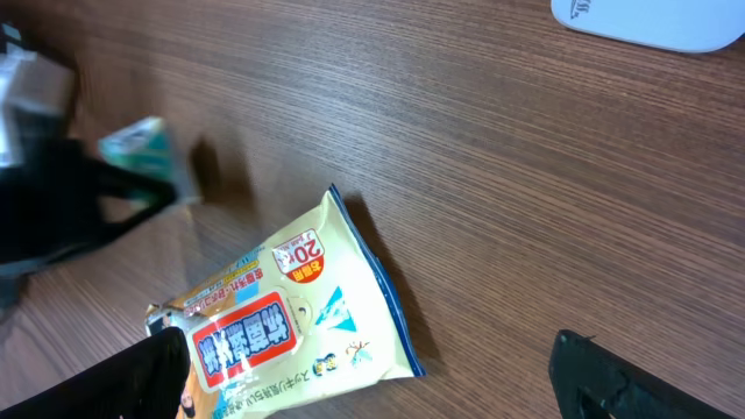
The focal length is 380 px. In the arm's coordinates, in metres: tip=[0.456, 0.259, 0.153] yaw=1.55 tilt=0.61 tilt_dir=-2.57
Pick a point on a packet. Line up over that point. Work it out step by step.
Packet: at (291, 321)
Where the gripper would land: (459, 278)
Offset right in the picture: about -0.114 m
Offset up in the picture: about -0.034 m
Picture right, in the arm's axes = (cos(yaw), sin(yaw)) = (cos(1.55), sin(1.55)) = (0.021, 1.000)
Picture up, in the arm's axes = (-sin(yaw), cos(yaw)) = (-1.000, 0.021)
Move = offset right * picture right + offset up * picture up = -0.114 * (0.021, 1.000) + (-0.034) * (-1.000, 0.021) = (0.032, -0.115) m
Target = tip + move = (0.456, 0.259) + (0.032, -0.115) = (0.488, 0.144) m
Length of the move = sqrt(0.032^2 + (-0.115)^2) = 0.119 m
Lined up before the move (within 0.02 m)? 0.119 >= 0.02, so no
